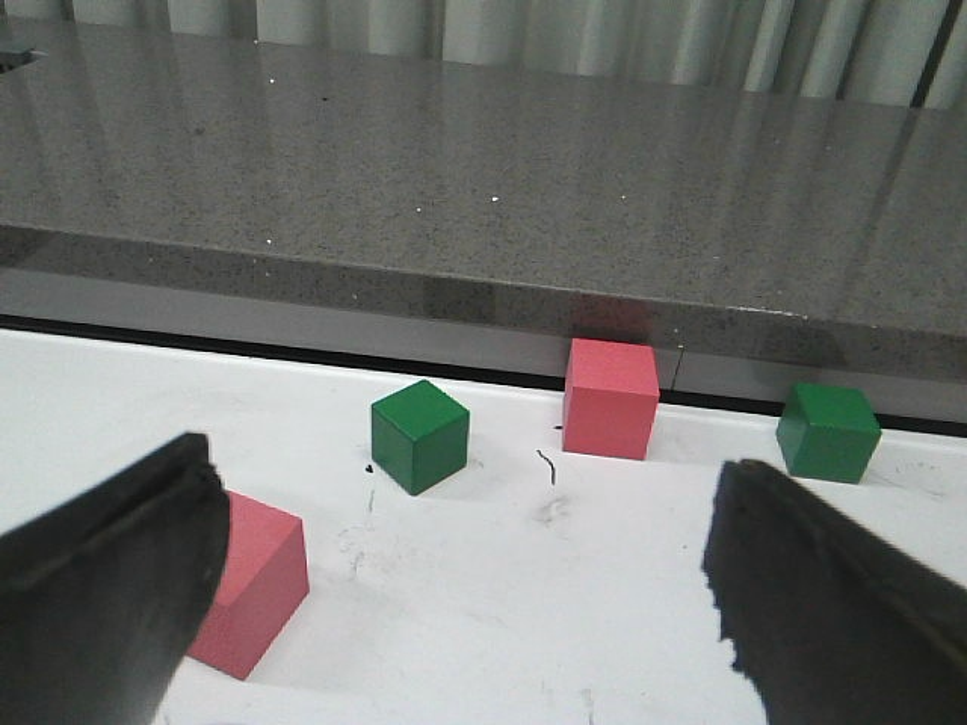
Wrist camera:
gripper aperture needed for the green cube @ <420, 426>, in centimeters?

Somewhere near 7.3 cm.

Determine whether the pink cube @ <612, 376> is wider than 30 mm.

yes

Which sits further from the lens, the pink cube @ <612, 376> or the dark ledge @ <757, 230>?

The dark ledge is the more distant one.

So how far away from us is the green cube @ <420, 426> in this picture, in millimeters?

476 mm from the camera.

